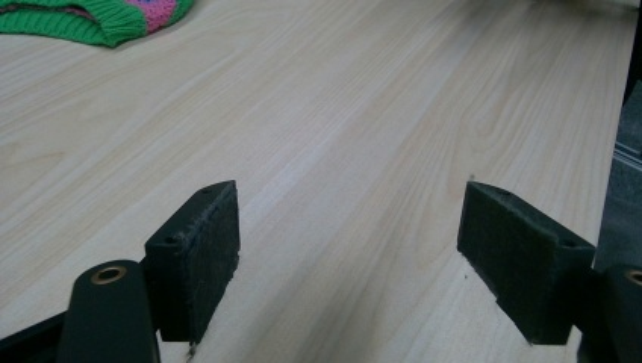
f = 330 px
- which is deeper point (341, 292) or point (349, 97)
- Comparing point (349, 97) and point (341, 292), the more distant object is point (349, 97).
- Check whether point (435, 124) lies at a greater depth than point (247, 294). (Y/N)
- Y.
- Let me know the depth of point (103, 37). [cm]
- From the lens, point (103, 37) is about 20.1 centimeters away.
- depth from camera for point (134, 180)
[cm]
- The camera is separated from point (134, 180) by 15.5 centimeters.
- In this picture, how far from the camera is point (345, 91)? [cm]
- The depth of point (345, 91) is 20.2 centimeters.
